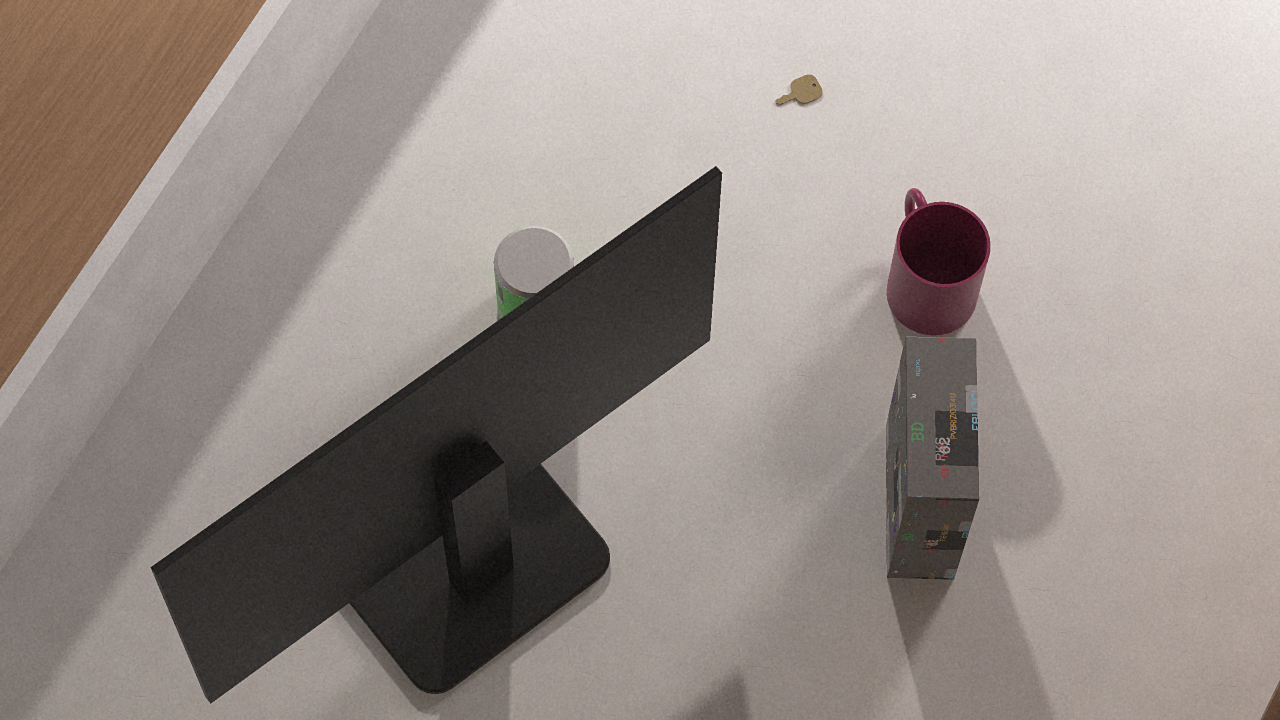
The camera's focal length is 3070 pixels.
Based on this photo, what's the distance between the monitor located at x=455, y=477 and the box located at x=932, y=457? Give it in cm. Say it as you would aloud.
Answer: forty-one centimetres
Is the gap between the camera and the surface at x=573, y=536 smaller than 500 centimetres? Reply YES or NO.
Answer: YES
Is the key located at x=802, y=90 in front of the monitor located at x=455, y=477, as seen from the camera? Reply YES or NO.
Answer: NO
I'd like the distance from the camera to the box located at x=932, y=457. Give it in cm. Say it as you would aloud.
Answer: two hundred sixty-five centimetres
